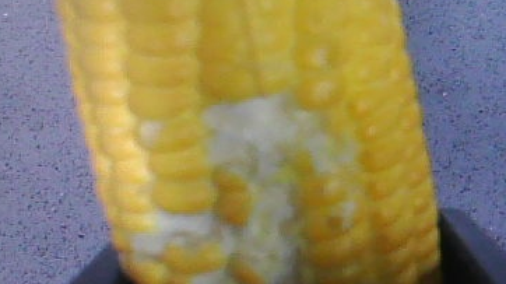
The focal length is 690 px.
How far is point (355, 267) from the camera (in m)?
0.09
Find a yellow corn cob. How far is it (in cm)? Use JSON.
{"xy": [238, 74], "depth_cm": 8.7}
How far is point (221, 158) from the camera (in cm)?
8.9
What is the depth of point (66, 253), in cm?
43.9
